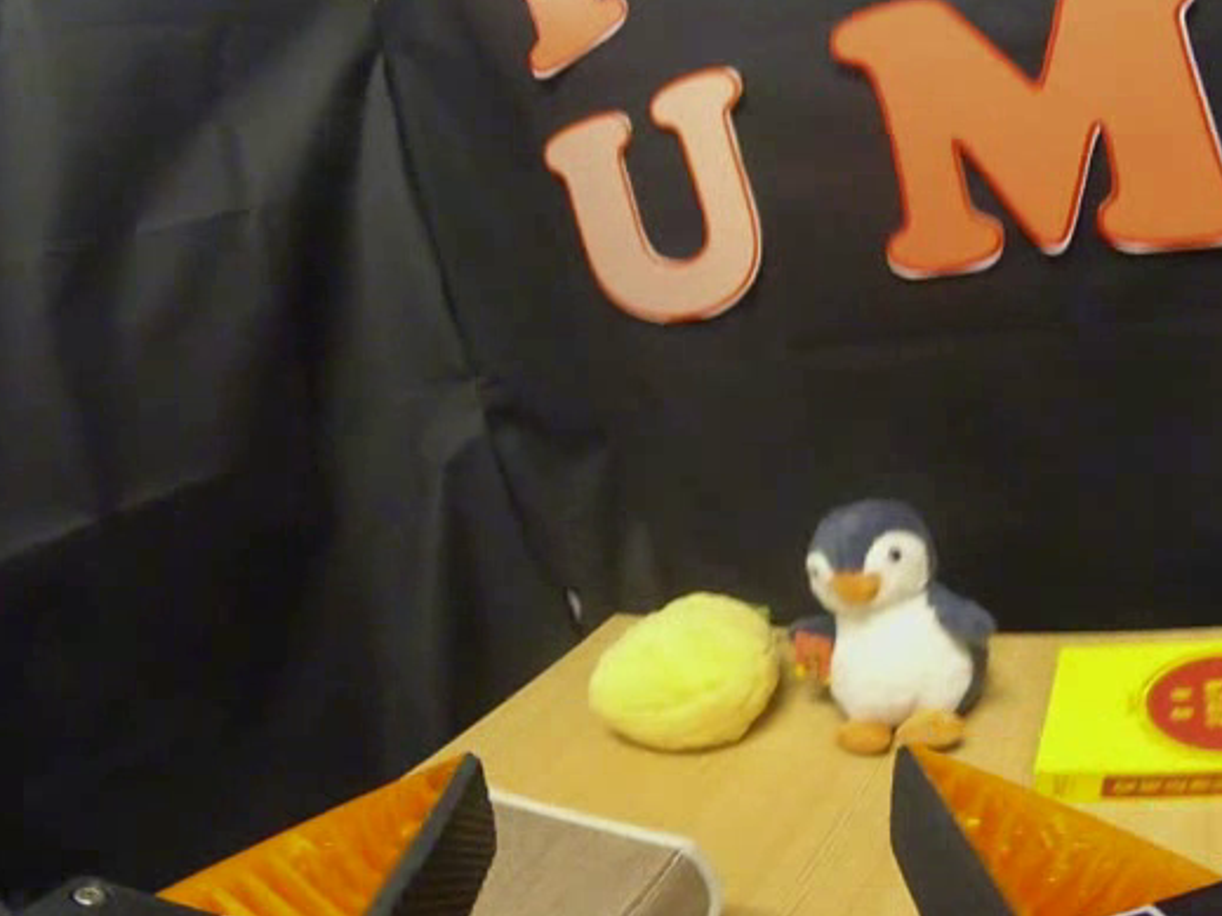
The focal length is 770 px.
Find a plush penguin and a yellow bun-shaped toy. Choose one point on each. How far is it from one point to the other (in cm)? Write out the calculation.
Plush penguin: at (900, 644), depth ≈ 55.7 cm
Yellow bun-shaped toy: at (691, 667), depth ≈ 59.9 cm
Difference in the image plane ≈ 16.3 cm
Depth difference = 59.9 - 55.7 = 4.2 cm
Straight-line distance = sqrt(difference in the image plane^2 + depth difference^2) = sqrt(16.3^2 + 4.2^2) = 16.8 cm
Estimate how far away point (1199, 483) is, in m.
0.64
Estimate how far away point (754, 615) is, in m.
0.66
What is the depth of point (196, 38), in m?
0.82
